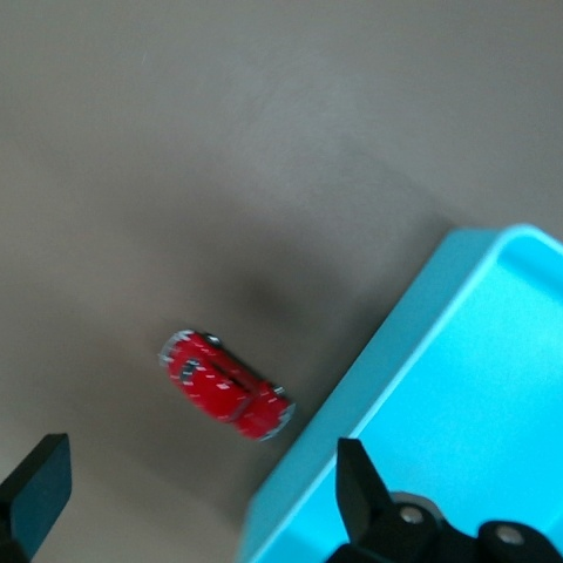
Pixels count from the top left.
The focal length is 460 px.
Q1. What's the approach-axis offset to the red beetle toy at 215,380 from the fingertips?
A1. 18.8 cm

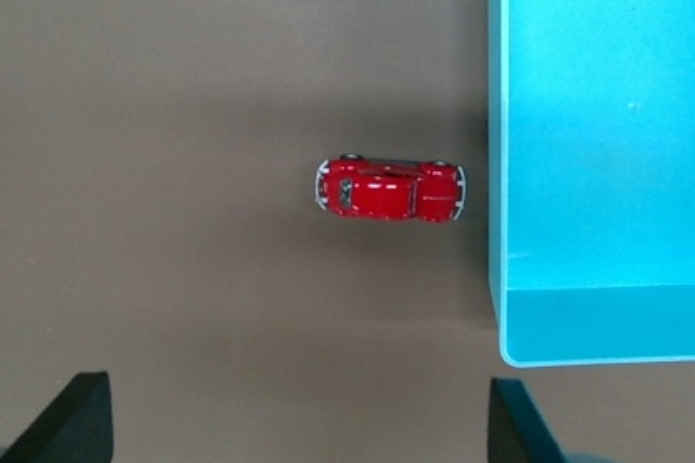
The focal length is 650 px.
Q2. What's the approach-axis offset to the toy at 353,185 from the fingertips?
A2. 31.8 cm

